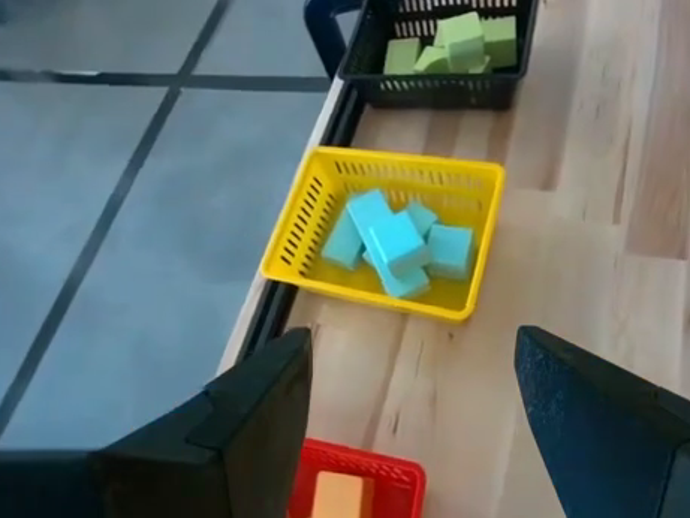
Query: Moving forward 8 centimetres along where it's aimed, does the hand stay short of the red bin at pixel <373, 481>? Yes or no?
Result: yes
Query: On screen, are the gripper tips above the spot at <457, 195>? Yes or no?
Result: no
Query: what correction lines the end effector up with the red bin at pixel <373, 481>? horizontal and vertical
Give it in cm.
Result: left: 1.2 centimetres, down: 18.3 centimetres
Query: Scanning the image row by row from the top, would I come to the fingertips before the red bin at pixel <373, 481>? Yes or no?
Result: yes
